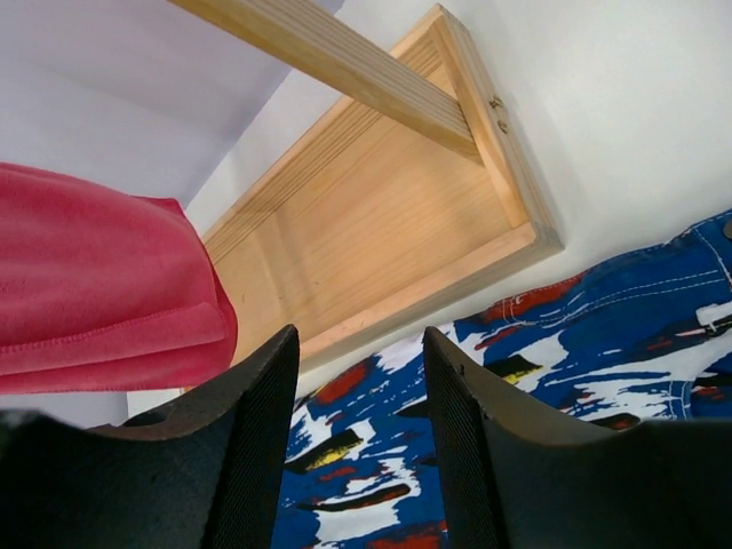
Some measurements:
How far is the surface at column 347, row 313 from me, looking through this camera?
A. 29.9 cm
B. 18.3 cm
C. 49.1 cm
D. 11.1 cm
C.
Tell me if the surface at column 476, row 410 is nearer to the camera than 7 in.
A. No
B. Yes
B.
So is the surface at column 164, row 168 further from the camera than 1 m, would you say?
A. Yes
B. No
B.
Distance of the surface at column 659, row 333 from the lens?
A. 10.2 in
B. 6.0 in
A.
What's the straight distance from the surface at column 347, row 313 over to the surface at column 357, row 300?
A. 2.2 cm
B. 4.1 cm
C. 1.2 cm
A.
